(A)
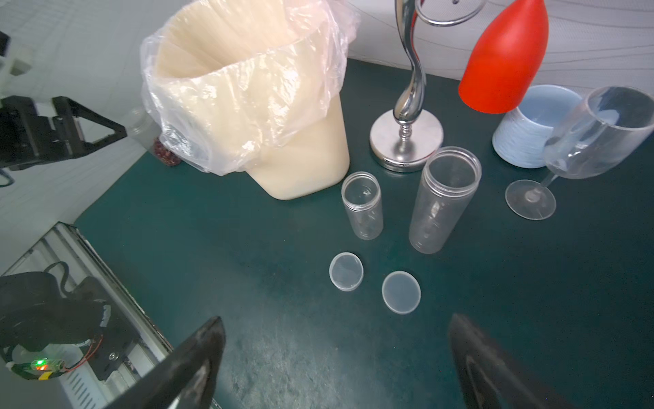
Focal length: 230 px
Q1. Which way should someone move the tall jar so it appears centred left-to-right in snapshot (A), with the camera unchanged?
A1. left

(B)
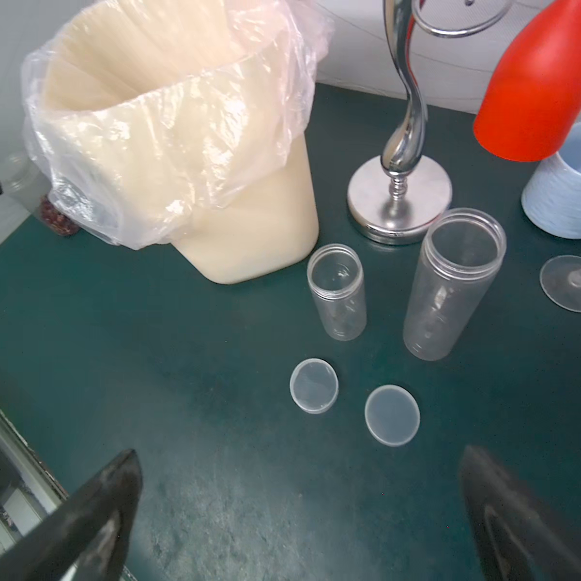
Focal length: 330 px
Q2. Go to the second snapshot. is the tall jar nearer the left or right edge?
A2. right

